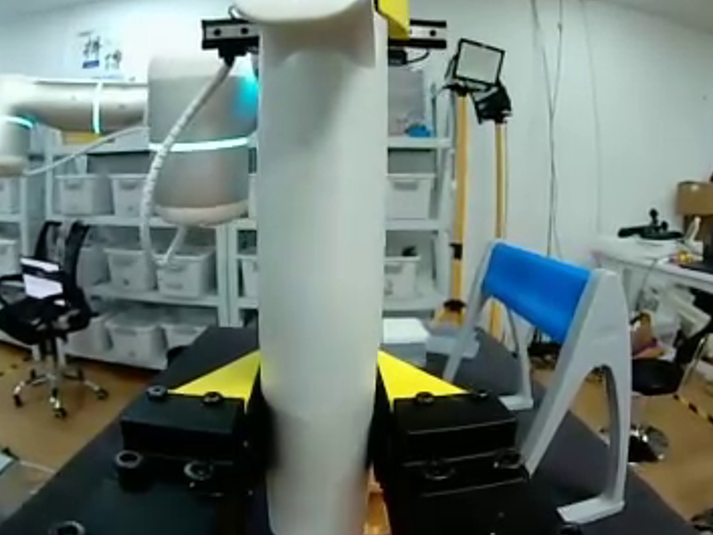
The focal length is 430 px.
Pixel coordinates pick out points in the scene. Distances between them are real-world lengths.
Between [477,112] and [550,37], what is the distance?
99.0 cm

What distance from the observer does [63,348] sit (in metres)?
2.244

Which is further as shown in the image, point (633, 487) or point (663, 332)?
point (663, 332)

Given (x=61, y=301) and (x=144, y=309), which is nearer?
(x=61, y=301)

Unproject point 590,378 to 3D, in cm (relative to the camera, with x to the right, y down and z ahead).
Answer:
(143.0, 72.6, 227.7)

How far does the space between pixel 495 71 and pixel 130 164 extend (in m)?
2.284

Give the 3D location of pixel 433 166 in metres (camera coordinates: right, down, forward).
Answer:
(0.480, -0.614, 2.559)

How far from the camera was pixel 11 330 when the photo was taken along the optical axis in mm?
1538

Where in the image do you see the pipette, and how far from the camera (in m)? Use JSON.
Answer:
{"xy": [318, 255], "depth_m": 0.078}

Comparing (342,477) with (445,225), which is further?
(445,225)

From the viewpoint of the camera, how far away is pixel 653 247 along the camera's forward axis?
1.936m

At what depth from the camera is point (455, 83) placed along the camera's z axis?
185.0 cm

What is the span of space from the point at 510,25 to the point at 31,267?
10.903ft

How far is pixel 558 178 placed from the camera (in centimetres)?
264.4

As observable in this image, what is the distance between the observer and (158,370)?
2380 millimetres

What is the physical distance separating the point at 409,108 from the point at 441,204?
2.302ft

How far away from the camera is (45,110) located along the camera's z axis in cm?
56.8

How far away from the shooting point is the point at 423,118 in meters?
2.553
